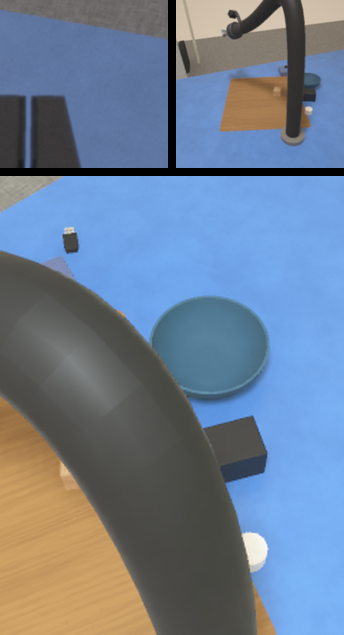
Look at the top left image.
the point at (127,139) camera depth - 16 in.
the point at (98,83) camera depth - 17 in.
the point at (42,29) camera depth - 19 in.
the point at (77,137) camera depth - 16 in.
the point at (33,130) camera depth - 3 in.
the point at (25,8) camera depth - 69 in.
